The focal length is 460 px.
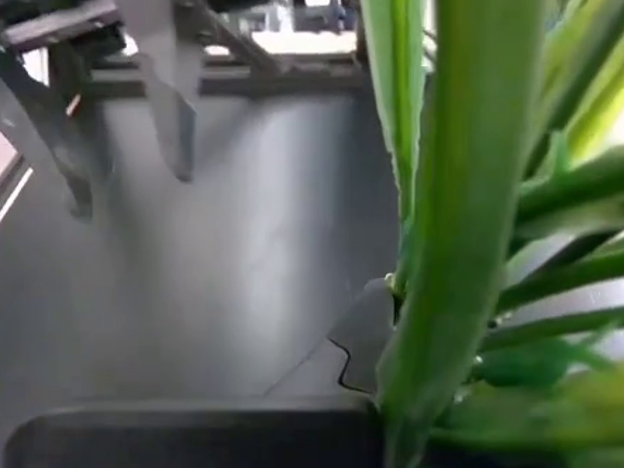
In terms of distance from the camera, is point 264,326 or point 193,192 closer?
point 264,326

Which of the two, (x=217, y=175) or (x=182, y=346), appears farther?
(x=217, y=175)

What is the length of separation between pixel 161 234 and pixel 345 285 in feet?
0.51

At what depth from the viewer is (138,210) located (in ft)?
1.32

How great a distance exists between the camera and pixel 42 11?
19.1 cm

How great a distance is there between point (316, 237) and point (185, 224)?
10.8 cm

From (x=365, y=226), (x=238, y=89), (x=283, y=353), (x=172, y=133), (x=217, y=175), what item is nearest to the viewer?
(x=172, y=133)

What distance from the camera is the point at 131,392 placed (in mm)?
278

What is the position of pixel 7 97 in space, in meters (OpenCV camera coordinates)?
(-0.116, -0.052, 0.186)

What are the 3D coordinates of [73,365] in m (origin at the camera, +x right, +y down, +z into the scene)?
(-0.143, 0.080, 0.293)

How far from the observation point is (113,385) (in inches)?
11.12

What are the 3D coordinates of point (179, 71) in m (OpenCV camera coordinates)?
(-0.054, -0.067, 0.192)

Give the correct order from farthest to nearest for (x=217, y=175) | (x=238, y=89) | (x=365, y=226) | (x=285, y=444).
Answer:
1. (x=238, y=89)
2. (x=217, y=175)
3. (x=365, y=226)
4. (x=285, y=444)

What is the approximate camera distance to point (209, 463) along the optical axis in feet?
0.12

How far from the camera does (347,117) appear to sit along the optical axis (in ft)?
1.70

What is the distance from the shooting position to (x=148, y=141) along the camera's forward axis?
0.48 metres

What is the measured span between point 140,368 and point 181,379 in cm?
2.7

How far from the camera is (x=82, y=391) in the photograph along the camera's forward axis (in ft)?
0.92

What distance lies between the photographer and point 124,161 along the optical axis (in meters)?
0.46

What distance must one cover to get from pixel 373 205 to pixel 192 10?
245 millimetres

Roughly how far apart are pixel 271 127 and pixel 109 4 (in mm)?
312

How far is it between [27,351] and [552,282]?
1.047 ft
